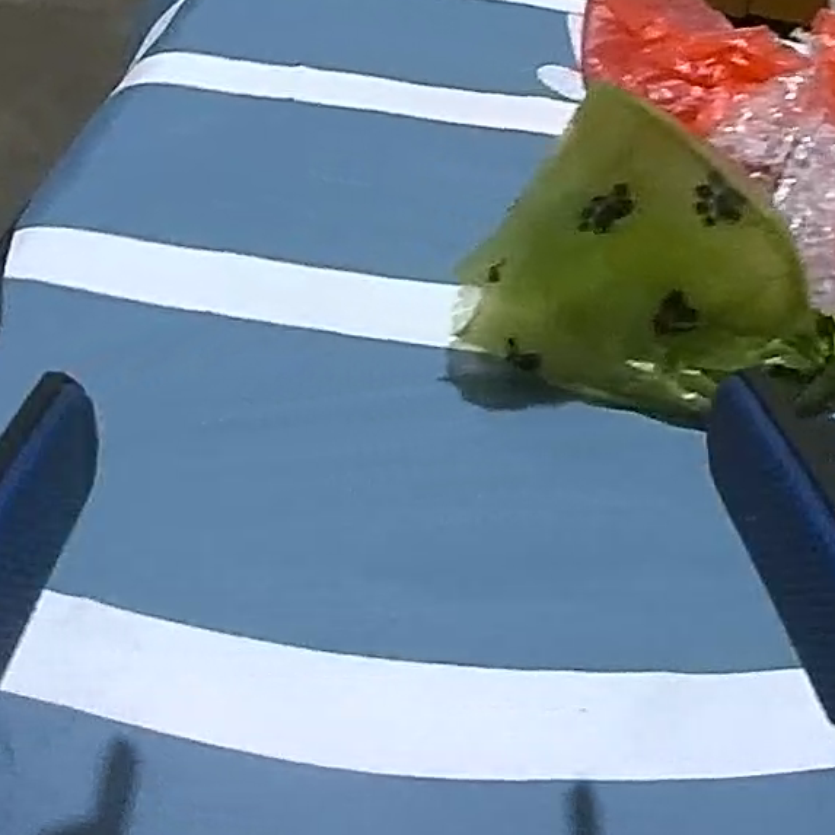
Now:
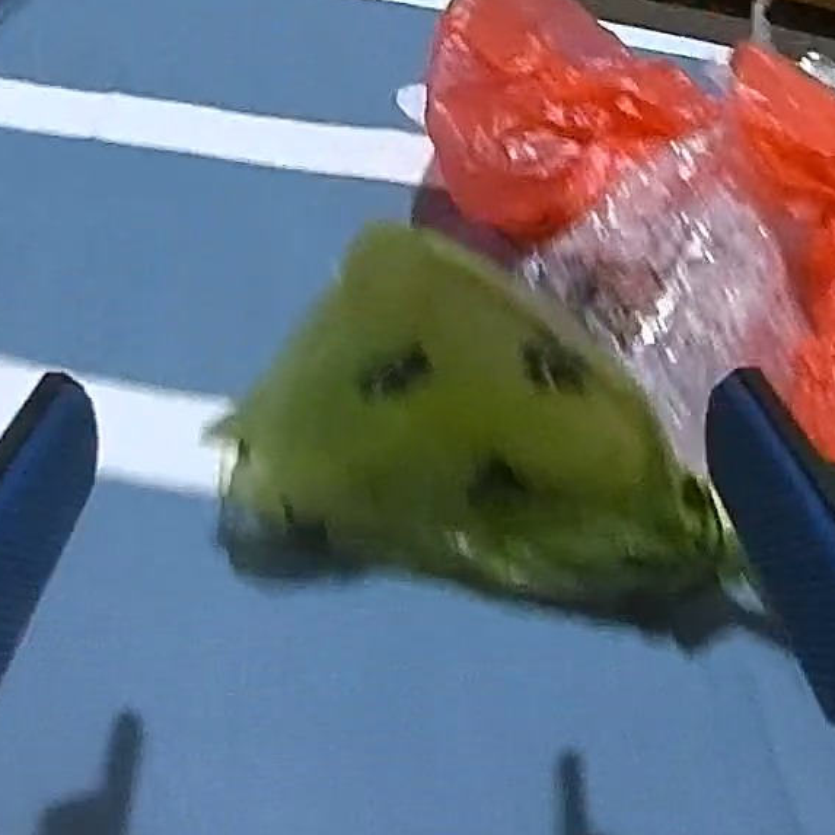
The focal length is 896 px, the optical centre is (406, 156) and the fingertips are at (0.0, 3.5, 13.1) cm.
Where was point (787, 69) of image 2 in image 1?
out of view
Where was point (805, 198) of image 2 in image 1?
out of view
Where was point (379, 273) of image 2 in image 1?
[599, 129]
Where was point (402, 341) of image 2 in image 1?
[612, 185]
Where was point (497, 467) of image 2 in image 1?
[676, 297]
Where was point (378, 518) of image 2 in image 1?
[580, 347]
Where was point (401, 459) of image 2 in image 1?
[601, 294]
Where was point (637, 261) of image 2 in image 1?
[758, 160]
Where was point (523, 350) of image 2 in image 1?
[700, 193]
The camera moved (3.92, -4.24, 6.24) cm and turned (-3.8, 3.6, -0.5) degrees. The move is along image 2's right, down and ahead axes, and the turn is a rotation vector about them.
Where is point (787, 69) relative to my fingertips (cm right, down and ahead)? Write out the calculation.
Same point in image 1: out of view, so can't triangulate
Depth ≈ 25.3 cm
Right of the camera ≈ 11.5 cm
Down from the camera ≈ -2.6 cm
From the fingertips = (right, down, depth) − fingertips = (11.5, -2.6, 25.3) − (0.0, 3.5, 13.1) = (11.5, -6.1, 12.2) cm
Would closing now pinch that exact spot? no
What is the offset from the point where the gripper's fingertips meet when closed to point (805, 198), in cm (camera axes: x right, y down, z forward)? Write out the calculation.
Same point in image 1: out of view, so can't triangulate
Depth ≈ 24.0 cm
Right of the camera ≈ 11.5 cm
Down from the camera ≈ 1.2 cm
From the fingertips = (right, down, depth) − fingertips = (11.5, 1.2, 24.0) − (0.0, 3.5, 13.1) = (11.5, -2.3, 10.9) cm
Would closing now pinch that exact spot? no
